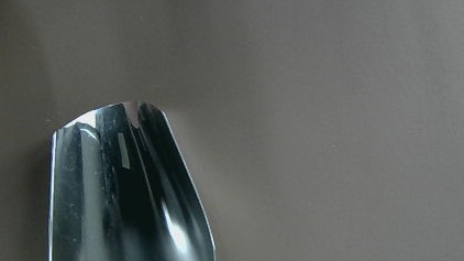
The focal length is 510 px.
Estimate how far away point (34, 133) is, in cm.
32.9
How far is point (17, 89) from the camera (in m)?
0.328
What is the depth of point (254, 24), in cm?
32.8
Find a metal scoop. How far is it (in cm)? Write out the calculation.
Position in the image: (132, 243)
Edge pixels: (50, 251), (213, 251)
Apparent span = 213 - 50 = 163 px
True span ~ 9.7 cm
Depth = focal length * true span / apparent span = 510 * 9.7 / 163 = 30.3 cm
